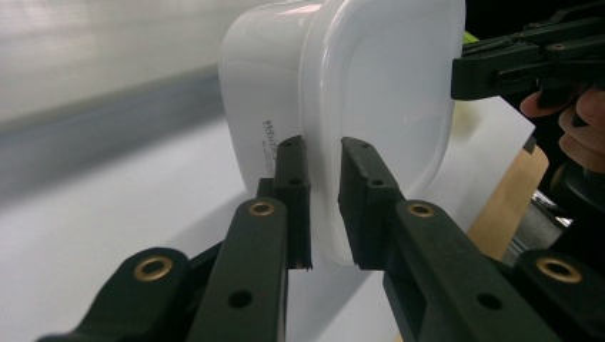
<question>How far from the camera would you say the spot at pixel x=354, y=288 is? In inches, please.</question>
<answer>8.0 inches</answer>
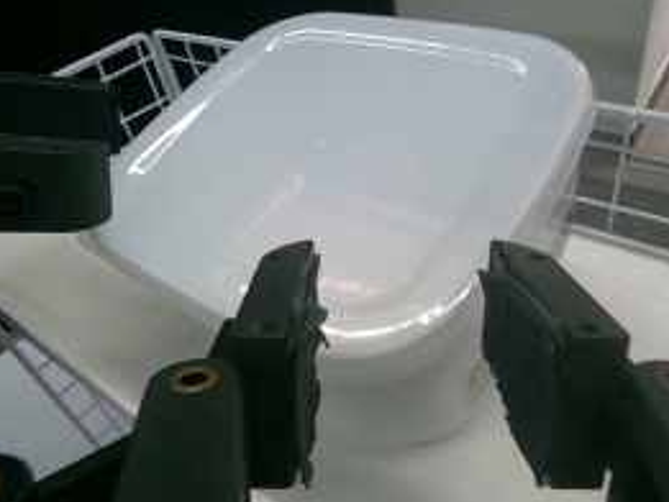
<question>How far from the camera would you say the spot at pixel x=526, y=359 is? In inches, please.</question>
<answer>3.1 inches</answer>
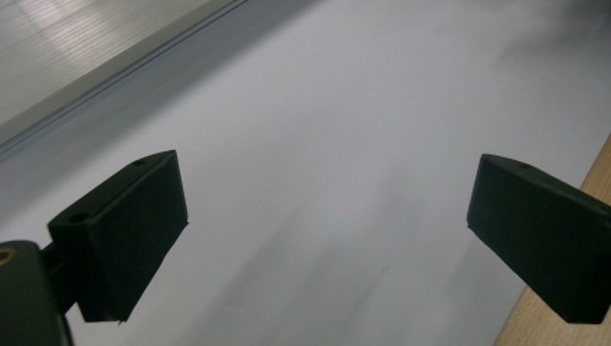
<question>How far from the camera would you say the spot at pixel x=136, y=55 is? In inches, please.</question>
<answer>7.7 inches</answer>
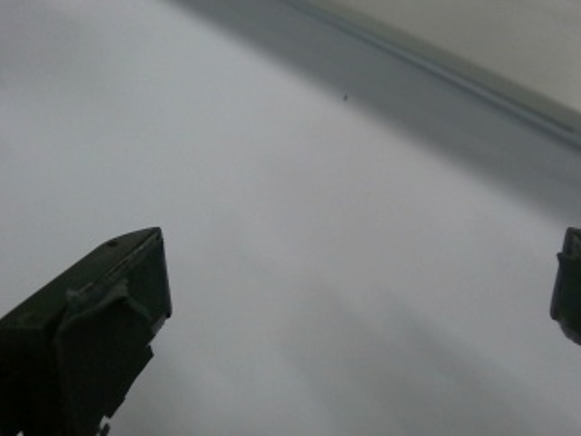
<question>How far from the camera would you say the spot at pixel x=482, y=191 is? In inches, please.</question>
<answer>6.2 inches</answer>
